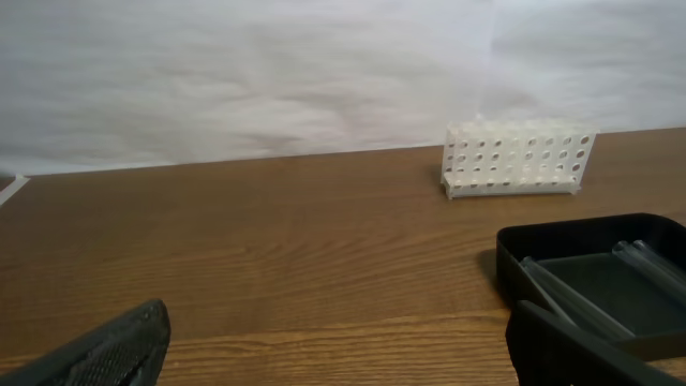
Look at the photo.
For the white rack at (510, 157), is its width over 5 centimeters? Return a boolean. True
